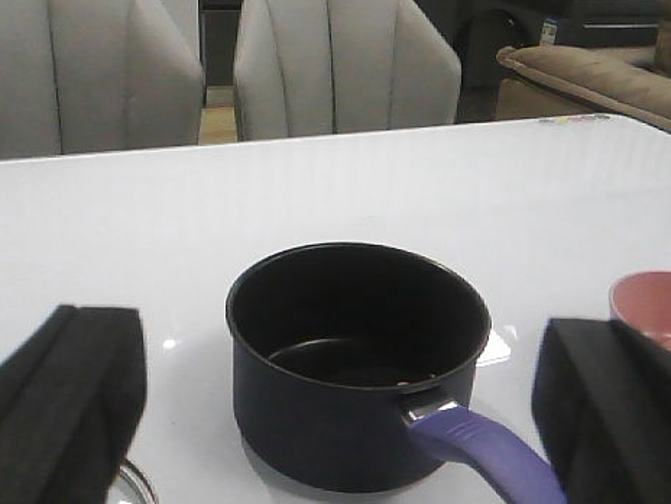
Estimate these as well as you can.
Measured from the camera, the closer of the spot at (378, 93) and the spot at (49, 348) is the spot at (49, 348).
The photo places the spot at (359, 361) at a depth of 21.4 in.
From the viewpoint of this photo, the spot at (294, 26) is 54.6 in away.
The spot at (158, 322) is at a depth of 22.9 in.
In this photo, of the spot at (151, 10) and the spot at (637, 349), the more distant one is the spot at (151, 10).
